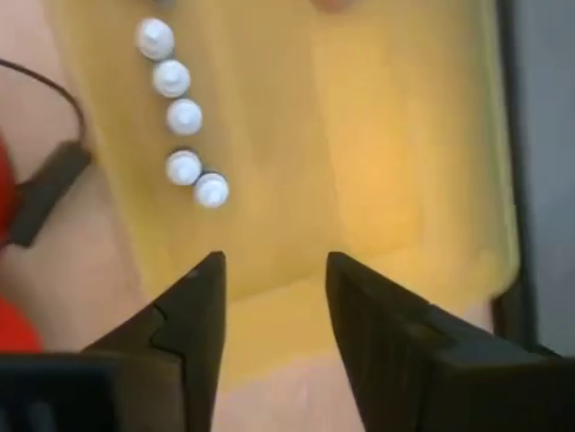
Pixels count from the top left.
the tiny white-capped bottle @ (153, 32) depth estimate (cm): 18.1
width (the tiny white-capped bottle @ (153, 32)) (cm): 1.6
